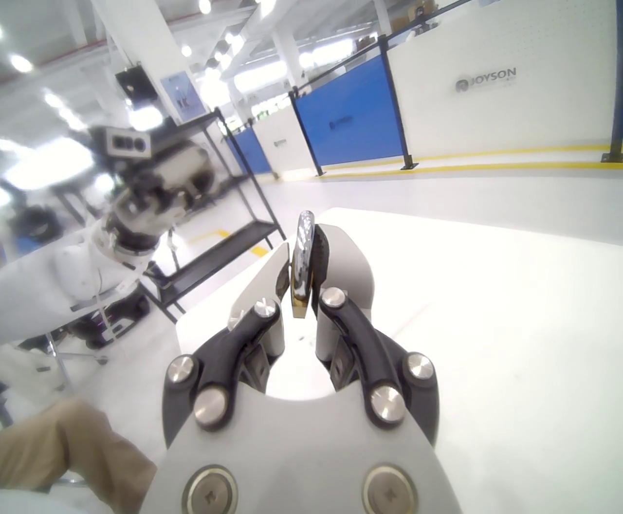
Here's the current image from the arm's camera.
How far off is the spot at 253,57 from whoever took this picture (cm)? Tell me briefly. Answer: The spot at 253,57 has a depth from the camera of 491.5 centimeters.
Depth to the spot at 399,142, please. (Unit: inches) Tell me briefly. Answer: The spot at 399,142 appears at a camera distance of 90.1 inches.
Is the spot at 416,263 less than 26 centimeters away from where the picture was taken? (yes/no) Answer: no
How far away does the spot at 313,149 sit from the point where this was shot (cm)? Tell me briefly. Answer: The camera is separated from the spot at 313,149 by 322.5 centimeters.
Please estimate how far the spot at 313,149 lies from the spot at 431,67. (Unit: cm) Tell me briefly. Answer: A string stretched from the spot at 313,149 to the spot at 431,67 would measure 174.8 centimeters.
